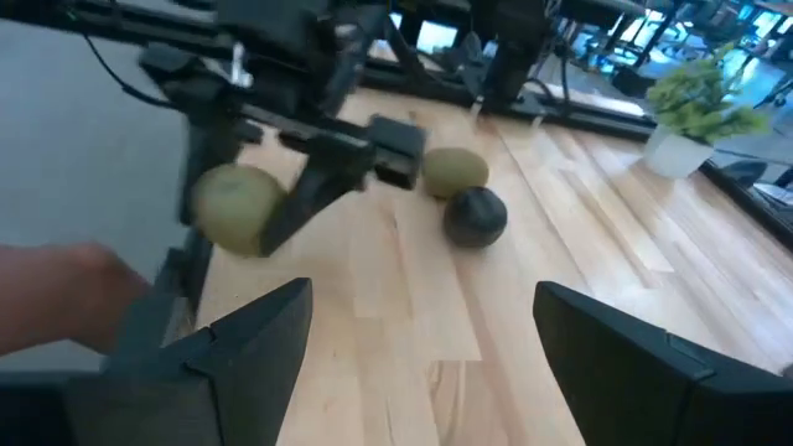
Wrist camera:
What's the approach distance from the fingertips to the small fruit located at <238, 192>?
Approx. 0.113 m.
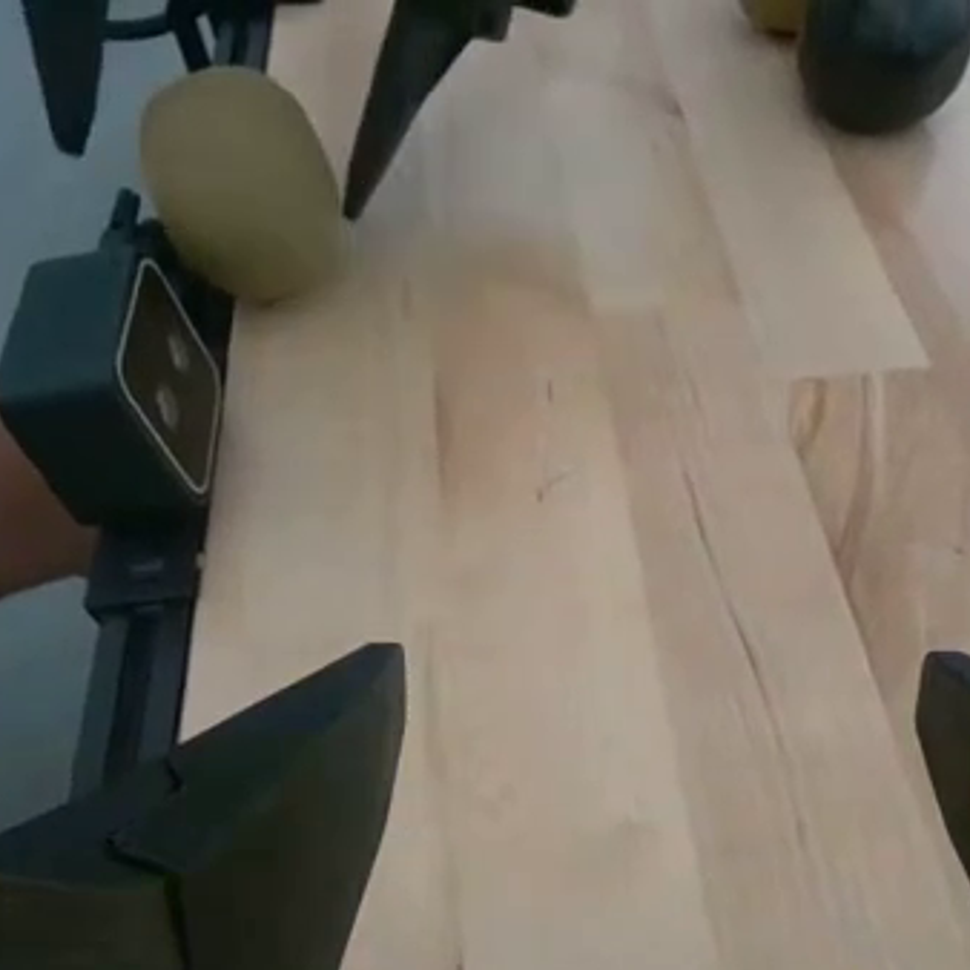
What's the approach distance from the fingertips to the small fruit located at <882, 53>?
Approx. 0.238 m.
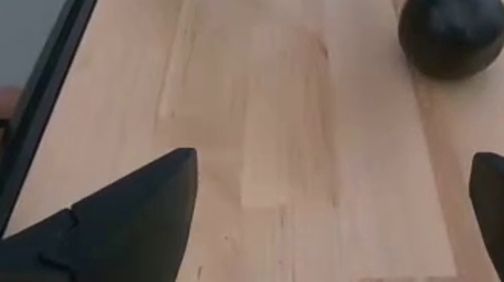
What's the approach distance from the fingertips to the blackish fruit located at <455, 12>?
Approx. 0.156 m.
